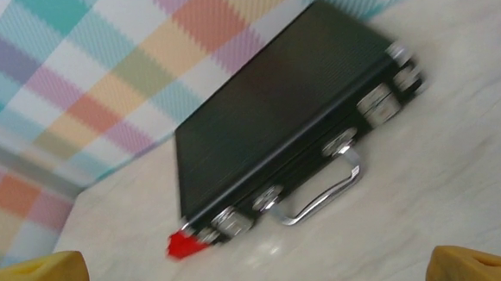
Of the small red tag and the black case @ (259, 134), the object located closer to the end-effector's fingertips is the black case.
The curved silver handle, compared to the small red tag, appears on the right side in the image.
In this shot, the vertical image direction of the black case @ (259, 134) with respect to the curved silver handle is up.
